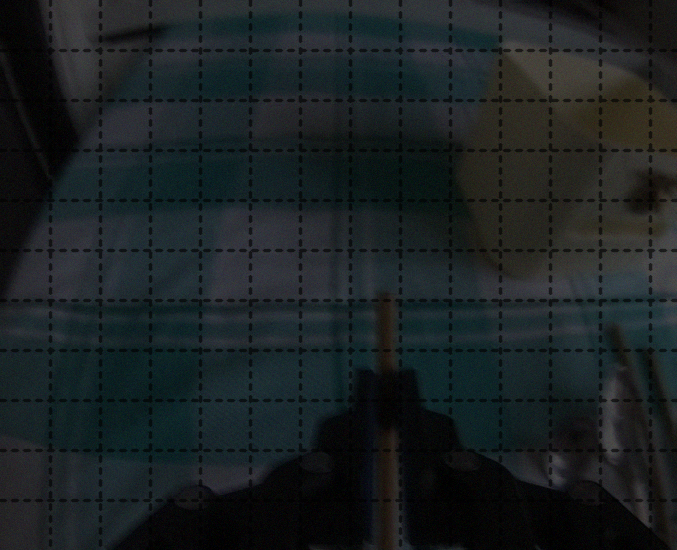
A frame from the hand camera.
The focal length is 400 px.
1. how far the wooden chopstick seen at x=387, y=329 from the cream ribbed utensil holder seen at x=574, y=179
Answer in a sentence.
The distance from the wooden chopstick seen at x=387, y=329 to the cream ribbed utensil holder seen at x=574, y=179 is 14.1 centimetres.
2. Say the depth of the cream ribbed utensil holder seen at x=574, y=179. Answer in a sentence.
The cream ribbed utensil holder seen at x=574, y=179 has a depth from the camera of 18.7 centimetres.
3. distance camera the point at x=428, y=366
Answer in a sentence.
The estimated depth of the point at x=428, y=366 from the camera is 22.5 centimetres.
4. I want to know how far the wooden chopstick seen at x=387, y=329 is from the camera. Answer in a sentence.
From the viewpoint of this photo, the wooden chopstick seen at x=387, y=329 is 13.4 centimetres away.
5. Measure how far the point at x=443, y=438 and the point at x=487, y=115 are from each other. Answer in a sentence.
A straight line from the point at x=443, y=438 to the point at x=487, y=115 would be 24.0 centimetres long.
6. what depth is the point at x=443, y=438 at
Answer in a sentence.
The image puts the point at x=443, y=438 at a depth of 8.4 centimetres.
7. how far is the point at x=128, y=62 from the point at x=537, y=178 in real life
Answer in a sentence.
The point at x=537, y=178 and the point at x=128, y=62 sit about 66.9 centimetres from each other.
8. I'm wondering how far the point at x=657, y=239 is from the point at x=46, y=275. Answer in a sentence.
From the point at x=46, y=275 to the point at x=657, y=239 it is 46.2 centimetres.
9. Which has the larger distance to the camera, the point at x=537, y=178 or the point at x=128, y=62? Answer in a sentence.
As for the point at x=537, y=178 and the point at x=128, y=62, the farther away is the point at x=128, y=62.
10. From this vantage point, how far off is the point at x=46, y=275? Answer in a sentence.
The z-distance from the camera to the point at x=46, y=275 is 24.5 centimetres.
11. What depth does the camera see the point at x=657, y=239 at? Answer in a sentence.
Measured from the camera, the point at x=657, y=239 is 23.5 centimetres away.
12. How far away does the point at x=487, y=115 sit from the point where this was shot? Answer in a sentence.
Looking through the camera, the point at x=487, y=115 is about 25.4 centimetres away.
